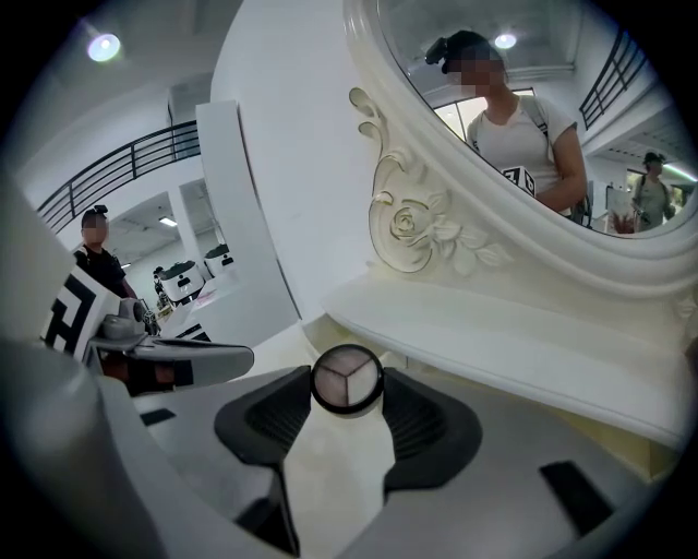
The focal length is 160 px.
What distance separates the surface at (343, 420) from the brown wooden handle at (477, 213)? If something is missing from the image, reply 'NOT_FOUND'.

NOT_FOUND

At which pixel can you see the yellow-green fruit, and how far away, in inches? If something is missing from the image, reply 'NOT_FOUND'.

NOT_FOUND

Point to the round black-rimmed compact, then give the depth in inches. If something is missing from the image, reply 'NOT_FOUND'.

(347, 379), 3.8 in

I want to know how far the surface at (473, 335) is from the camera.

The camera is 5.4 in from the surface at (473, 335).

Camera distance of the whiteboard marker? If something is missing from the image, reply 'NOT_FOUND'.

NOT_FOUND

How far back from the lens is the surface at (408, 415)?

It's roughly 2.5 in from the lens.

